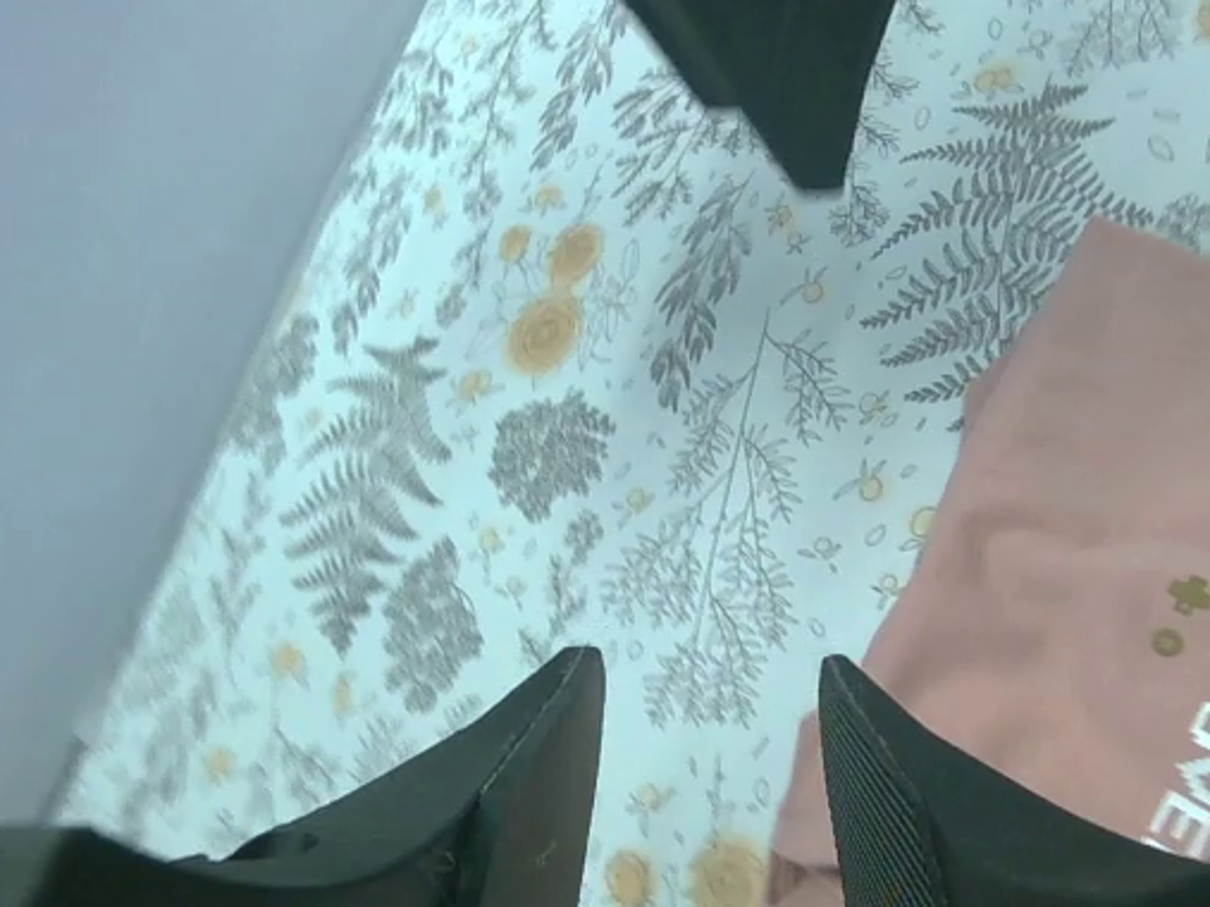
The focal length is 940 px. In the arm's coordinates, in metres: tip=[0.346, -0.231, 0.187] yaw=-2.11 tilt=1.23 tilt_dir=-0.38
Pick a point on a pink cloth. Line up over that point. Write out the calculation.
Pink cloth: pixel (1194, 607)
Spot straight below the gripper: (926, 770)
Gap right in the picture ≈ 0.082 m
Gap up in the picture ≈ 0.036 m
Picture right, in the arm's axes = (cos(yaw), sin(yaw)) = (cos(-2.11), sin(-2.11)) = (-0.513, -0.858)
Picture up, in the arm's axes = (-sin(yaw), cos(yaw)) = (0.858, -0.513)
Move = gap right · picture right + gap up · picture up = 0.082 · (-0.513, -0.858) + 0.036 · (0.858, -0.513) = (-0.011, -0.089) m
Goal = tip + move = (0.346, -0.231) + (-0.011, -0.089) = (0.335, -0.320) m
Length of the move = √((-0.011)² + (-0.089)²) = 0.090 m
Lined up to begin with (within 0.02 m)? 0.090 ≥ 0.02, so no
